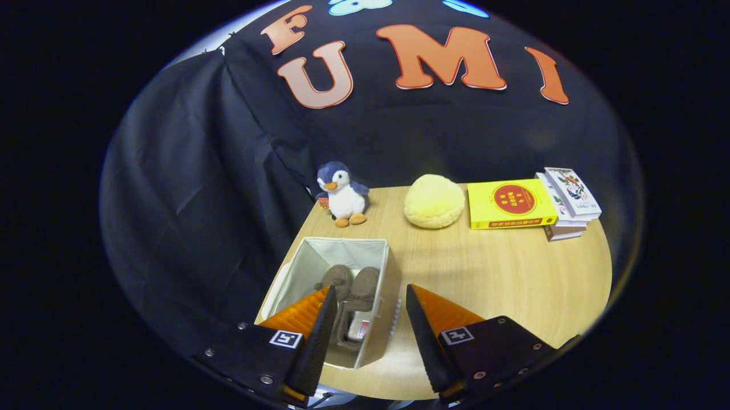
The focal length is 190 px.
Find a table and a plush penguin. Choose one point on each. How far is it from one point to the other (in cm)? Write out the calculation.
Table: at (501, 274), depth ≈ 34.3 cm
Plush penguin: at (342, 193), depth ≈ 55.1 cm
Gap in the image plane ≈ 45.8 cm
Depth gap = 55.1 - 34.3 = 20.8 cm
Distance = sqrt(gap in the image plane^2 + depth gap^2) = sqrt(45.8^2 + 20.8^2) = 50.3 cm
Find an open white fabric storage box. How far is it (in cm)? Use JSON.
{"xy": [320, 250], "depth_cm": 39.4}
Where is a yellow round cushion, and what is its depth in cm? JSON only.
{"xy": [433, 200], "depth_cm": 44.3}
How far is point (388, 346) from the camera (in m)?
0.30
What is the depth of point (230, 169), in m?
0.68
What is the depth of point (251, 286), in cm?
70.2
